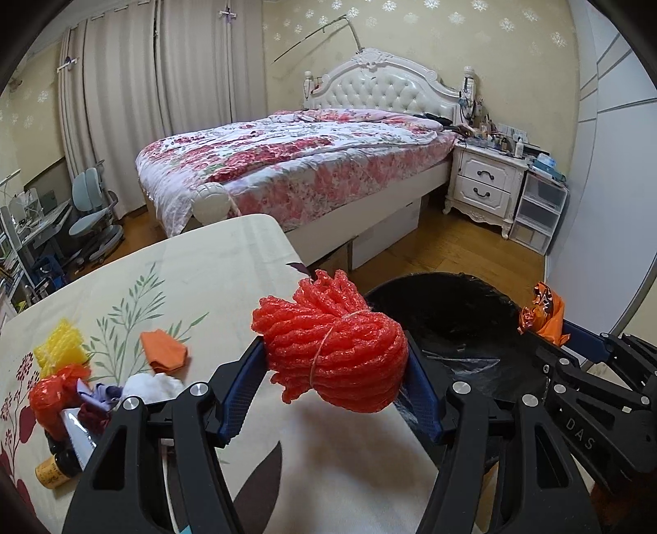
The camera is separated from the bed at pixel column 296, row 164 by 27.0in.
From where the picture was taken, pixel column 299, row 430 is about 5.4in away.
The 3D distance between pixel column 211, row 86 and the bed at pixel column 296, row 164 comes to 101.0in.
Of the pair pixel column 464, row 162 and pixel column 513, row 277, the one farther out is pixel column 464, row 162.
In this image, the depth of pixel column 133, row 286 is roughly 9.6in.
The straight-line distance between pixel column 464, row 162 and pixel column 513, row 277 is 32.6in.
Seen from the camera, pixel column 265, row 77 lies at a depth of 94.1in.
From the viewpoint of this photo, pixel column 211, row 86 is 78.9in away.
